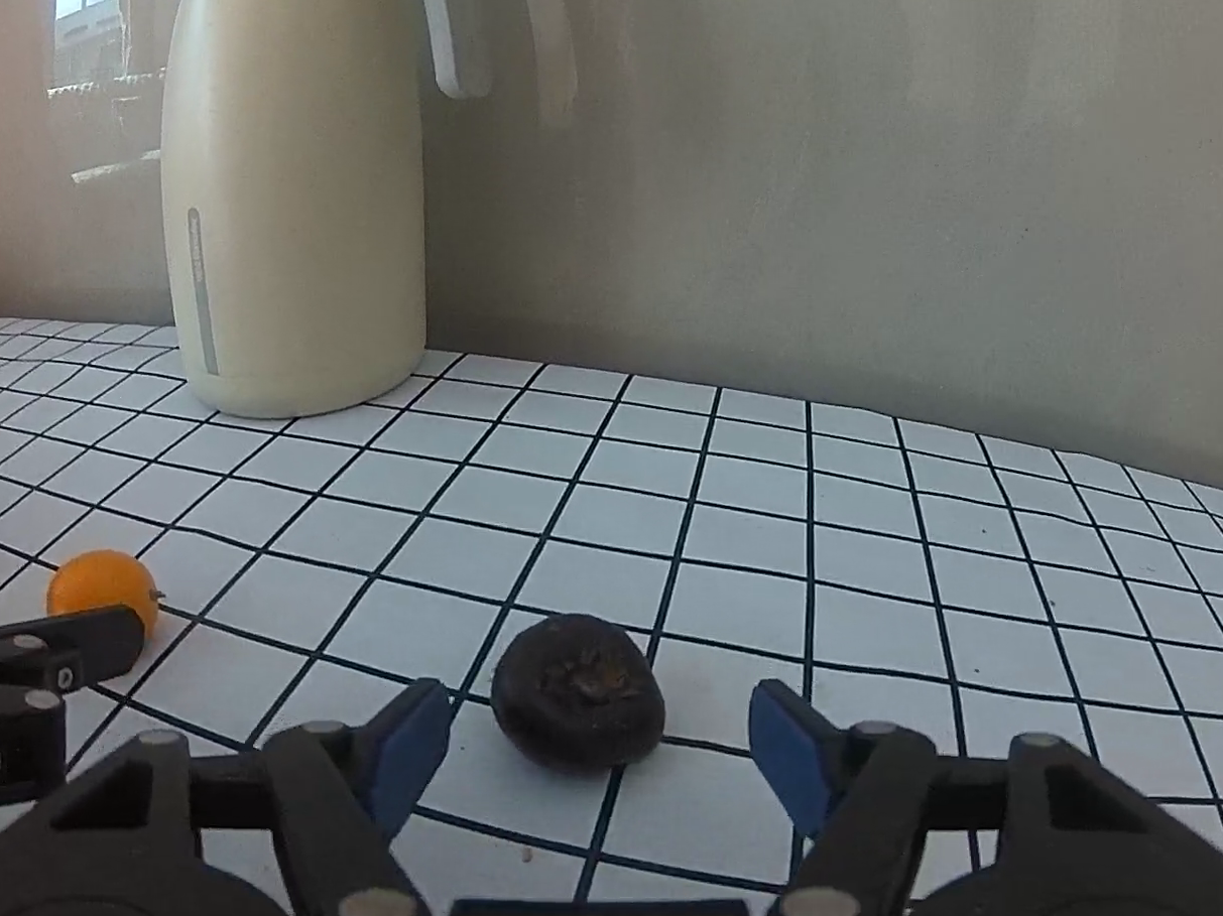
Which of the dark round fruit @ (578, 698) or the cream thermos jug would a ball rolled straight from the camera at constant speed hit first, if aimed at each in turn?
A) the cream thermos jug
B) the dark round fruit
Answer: B) the dark round fruit
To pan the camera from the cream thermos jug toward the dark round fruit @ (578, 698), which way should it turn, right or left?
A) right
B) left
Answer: A) right
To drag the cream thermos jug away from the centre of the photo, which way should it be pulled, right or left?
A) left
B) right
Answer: A) left
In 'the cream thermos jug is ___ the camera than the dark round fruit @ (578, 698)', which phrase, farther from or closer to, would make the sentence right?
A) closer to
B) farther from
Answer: B) farther from
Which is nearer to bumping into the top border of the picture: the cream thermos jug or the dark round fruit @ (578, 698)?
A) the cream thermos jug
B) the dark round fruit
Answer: A) the cream thermos jug
